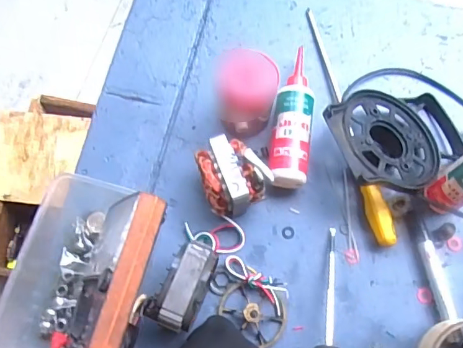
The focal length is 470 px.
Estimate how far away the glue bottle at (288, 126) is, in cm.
52.5
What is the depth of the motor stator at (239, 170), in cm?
48.1
